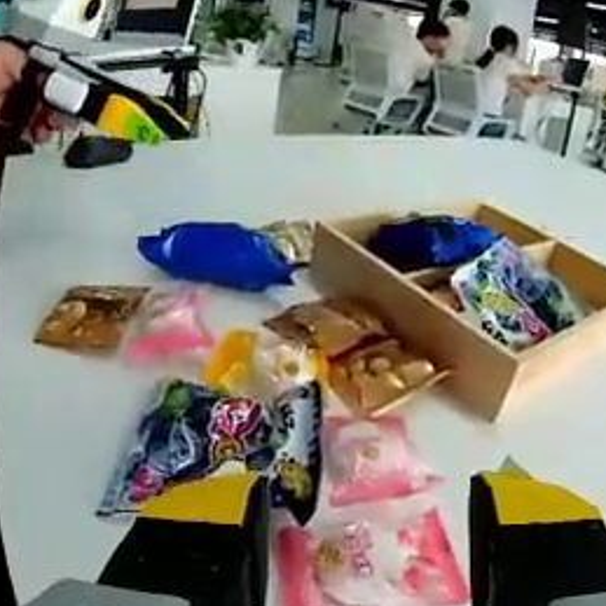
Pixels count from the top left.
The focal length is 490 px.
**narrower than 10 cm, the blue packet at (x=230, y=256)? Reply YES or NO.**
YES

**Estimate depth: the brown packet at (x=85, y=324). Measure in centimetres. Round it.**
About 27 cm

